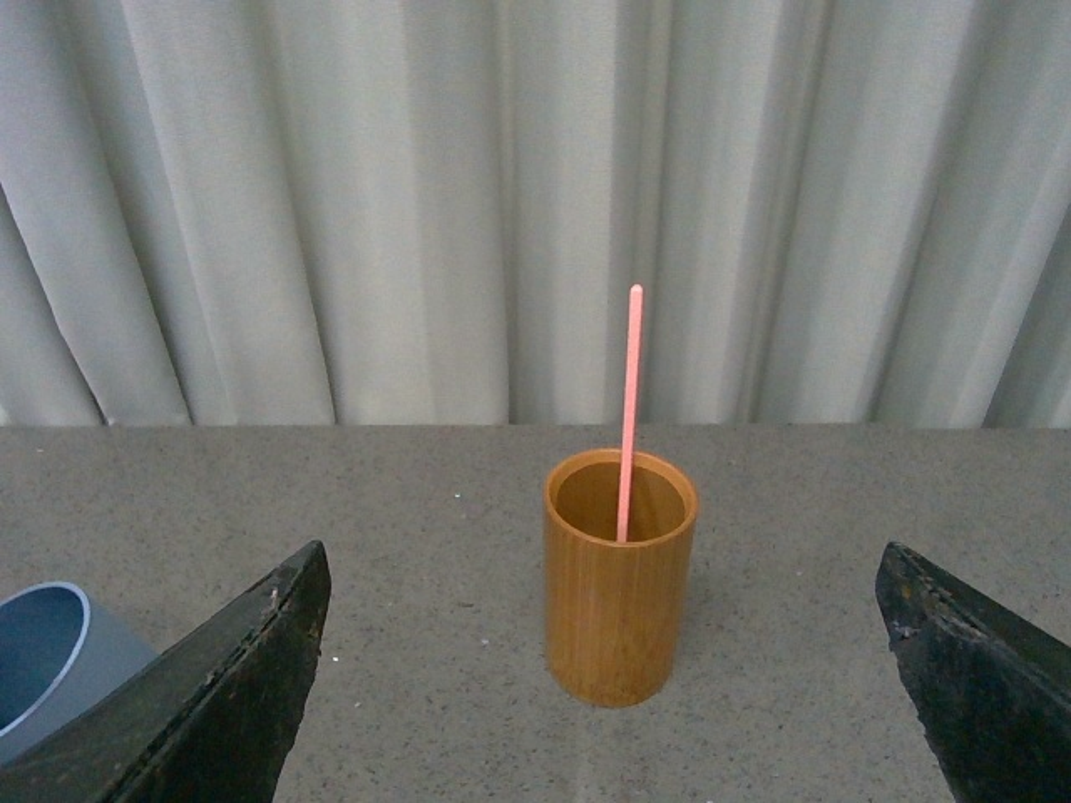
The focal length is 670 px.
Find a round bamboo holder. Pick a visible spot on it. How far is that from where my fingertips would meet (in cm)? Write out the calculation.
Where the fingertips would meet: at (588, 559), depth ≈ 10.0 cm
Round bamboo holder: at (620, 604), depth ≈ 34.1 cm
Ahead = object depth - fingertip depth = 34.1 - 10.0 = 24.1 cm
Right of the fingertips ≈ 3.5 cm
Down from the fingertips ≈ 7.7 cm
Total distance = sqrt(ahead^2 + right^2 + down^2) = sqrt(24.1^2 + 3.5^2 + 7.7^2) = 25.5 cm
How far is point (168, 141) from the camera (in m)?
0.497
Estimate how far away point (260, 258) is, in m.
0.557
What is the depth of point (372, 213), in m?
0.551
